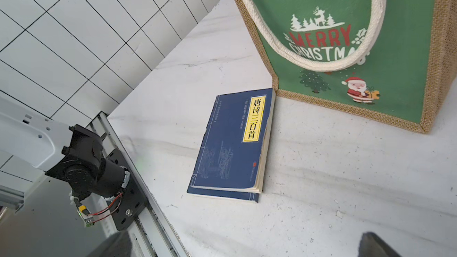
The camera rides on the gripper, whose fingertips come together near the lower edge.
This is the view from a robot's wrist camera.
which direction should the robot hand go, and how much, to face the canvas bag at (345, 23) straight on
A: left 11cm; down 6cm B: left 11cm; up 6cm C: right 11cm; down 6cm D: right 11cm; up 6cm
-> D
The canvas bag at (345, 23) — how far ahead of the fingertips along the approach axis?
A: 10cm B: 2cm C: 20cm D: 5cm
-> C
